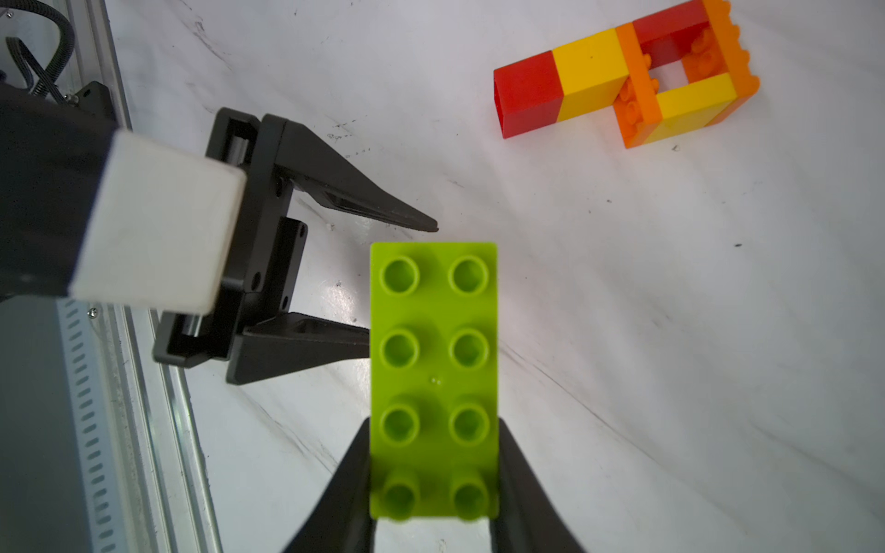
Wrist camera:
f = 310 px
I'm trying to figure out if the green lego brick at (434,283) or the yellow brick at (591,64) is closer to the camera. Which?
The green lego brick, it seems.
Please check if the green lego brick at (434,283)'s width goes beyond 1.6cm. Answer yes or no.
yes
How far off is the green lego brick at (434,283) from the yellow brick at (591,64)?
0.195m or so.
